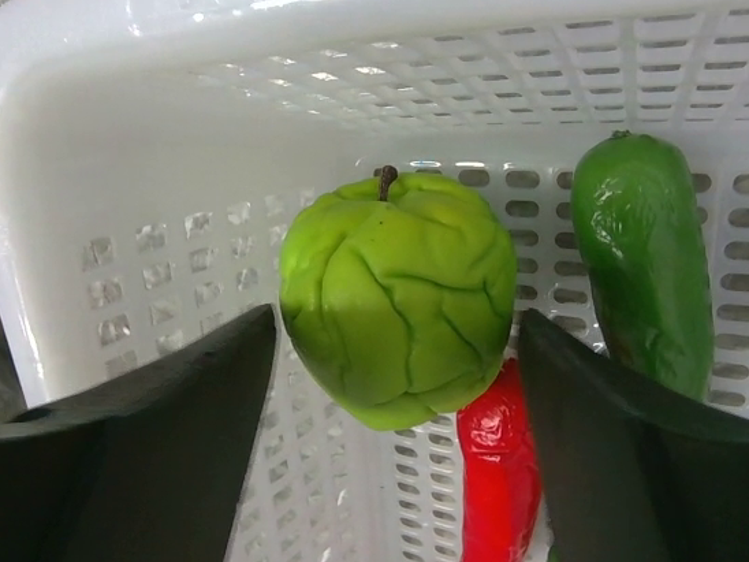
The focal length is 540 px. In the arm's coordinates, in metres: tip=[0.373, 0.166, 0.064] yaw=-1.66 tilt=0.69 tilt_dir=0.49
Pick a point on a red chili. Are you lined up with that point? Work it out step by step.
Red chili: at (503, 482)
Where the gripper would land if lowered vertically: (393, 319)
Offset right in the picture ≈ 0.029 m
Offset up in the picture ≈ -0.058 m
Picture right, in the arm's axes = (cos(yaw), sin(yaw)) = (cos(-1.66), sin(-1.66)) = (-0.089, -0.996)
Picture up, in the arm's axes = (-sin(yaw), cos(yaw)) = (0.996, -0.089)
Move = offset right × picture right + offset up × picture up = 0.029 × (-0.089, -0.996) + (-0.058) × (0.996, -0.089) = (-0.060, -0.024) m
Target = tip + move = (0.373, 0.166) + (-0.060, -0.024) = (0.313, 0.142) m
Length of the move = √((-0.060)² + (-0.024)²) = 0.065 m
Lined up (within 0.02 m)? 0.065 ≥ 0.02, so no
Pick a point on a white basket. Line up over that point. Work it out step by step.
White basket: at (163, 104)
Where the gripper would land if lowered vertically: (393, 319)
Offset right in the picture ≈ -0.036 m
Offset up in the picture ≈ 0.058 m
Picture right, in the arm's axes = (cos(yaw), sin(yaw)) = (cos(-1.66), sin(-1.66)) = (-0.089, -0.996)
Picture up, in the arm's axes = (-sin(yaw), cos(yaw)) = (0.996, -0.089)
Move = offset right × picture right + offset up × picture up = -0.036 × (-0.089, -0.996) + 0.058 × (0.996, -0.089) = (0.061, 0.031) m
Target = tip + move = (0.373, 0.166) + (0.061, 0.031) = (0.434, 0.197) m
Length of the move = √(0.061² + 0.031²) = 0.068 m
Lined up before the move (within 0.02 m)? 0.068 ≥ 0.02, so no
